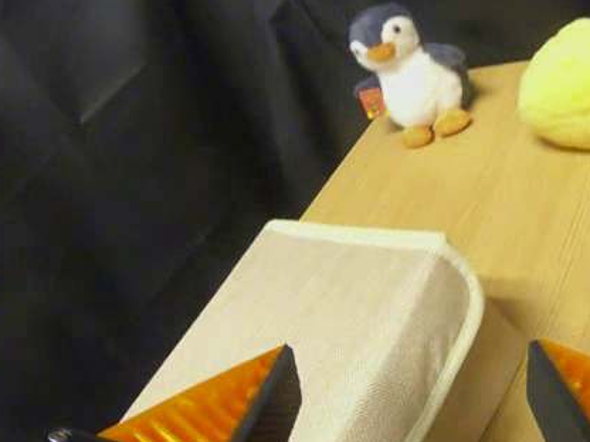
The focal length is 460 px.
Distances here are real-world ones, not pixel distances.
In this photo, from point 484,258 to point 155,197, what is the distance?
2.203 ft

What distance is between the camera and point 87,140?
826mm

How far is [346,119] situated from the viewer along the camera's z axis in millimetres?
1051

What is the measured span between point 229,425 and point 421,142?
59.0 cm

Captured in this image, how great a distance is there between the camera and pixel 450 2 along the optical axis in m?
0.731

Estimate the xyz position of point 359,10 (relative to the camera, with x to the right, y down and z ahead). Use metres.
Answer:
(0.118, -0.503, 0.875)

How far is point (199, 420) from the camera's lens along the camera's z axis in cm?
10.7

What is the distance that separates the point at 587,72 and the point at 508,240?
0.703ft

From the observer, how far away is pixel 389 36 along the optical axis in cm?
54.3

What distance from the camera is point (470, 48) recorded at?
795 mm

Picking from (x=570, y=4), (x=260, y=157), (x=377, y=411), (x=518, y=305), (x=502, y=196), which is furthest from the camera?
(x=260, y=157)

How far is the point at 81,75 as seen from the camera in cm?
79.8

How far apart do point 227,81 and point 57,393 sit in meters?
0.850

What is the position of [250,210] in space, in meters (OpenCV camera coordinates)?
(-0.099, -0.025, 1.026)

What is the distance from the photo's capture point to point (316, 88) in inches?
39.76

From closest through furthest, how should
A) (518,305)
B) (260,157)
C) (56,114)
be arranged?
(518,305), (56,114), (260,157)

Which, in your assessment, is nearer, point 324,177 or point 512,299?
point 512,299

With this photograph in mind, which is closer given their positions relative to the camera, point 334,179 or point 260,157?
point 334,179

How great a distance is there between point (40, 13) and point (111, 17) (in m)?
0.155

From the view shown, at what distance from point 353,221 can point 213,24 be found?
600mm

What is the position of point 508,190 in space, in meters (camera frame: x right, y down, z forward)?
(0.233, -0.035, 0.473)

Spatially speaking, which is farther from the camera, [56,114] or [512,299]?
[56,114]

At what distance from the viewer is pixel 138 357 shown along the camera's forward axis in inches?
35.55
